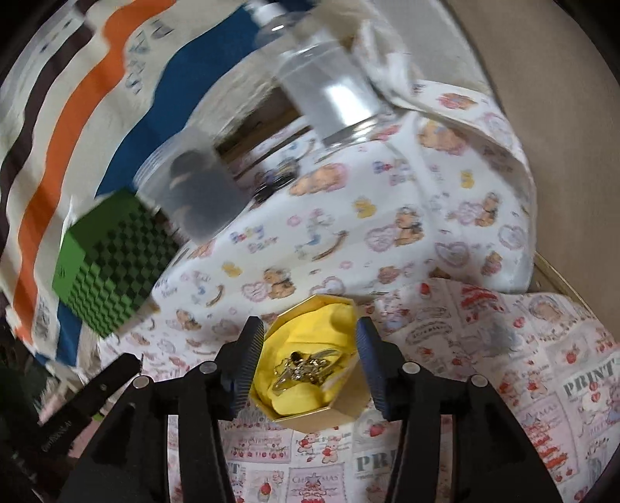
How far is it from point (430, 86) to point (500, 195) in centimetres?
12.3

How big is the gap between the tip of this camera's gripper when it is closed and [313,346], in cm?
9.8

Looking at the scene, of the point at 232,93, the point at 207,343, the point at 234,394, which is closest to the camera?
the point at 234,394

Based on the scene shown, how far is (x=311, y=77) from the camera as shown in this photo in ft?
0.551

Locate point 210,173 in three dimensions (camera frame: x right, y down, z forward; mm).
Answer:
(-95, -83, 203)

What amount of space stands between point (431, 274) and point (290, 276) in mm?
140

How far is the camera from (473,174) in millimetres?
163

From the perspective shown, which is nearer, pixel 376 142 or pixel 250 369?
pixel 250 369

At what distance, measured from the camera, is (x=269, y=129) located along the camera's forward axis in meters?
0.278

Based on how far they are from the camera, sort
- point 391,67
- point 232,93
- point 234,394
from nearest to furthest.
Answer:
point 234,394 → point 391,67 → point 232,93

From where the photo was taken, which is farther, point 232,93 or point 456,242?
point 232,93

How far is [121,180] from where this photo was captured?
0.803 ft

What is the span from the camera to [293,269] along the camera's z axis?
0.712 feet

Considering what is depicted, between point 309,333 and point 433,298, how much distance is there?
12.5cm

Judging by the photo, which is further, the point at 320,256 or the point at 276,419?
the point at 320,256

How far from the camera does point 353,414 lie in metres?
0.145

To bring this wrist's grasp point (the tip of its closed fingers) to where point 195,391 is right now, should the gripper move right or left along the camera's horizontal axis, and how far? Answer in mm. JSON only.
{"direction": "left", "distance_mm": 38}

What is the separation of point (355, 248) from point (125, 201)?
306mm

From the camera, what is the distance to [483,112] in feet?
0.393

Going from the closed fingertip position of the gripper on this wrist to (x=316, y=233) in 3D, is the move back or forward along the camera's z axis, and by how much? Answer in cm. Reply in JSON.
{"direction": "forward", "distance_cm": 6.5}

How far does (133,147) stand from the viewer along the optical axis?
224 mm

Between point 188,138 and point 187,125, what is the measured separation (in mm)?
71

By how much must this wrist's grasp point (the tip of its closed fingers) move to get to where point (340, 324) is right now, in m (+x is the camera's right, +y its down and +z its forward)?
(0.023, 0.014, 0.052)

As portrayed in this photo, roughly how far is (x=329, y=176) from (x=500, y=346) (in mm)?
193

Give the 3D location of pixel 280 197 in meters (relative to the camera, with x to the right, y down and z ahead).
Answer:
(-0.023, -0.050, 0.184)

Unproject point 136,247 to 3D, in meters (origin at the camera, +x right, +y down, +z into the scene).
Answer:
(-0.222, -0.017, 0.245)

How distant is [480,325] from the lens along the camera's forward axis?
16.1 cm
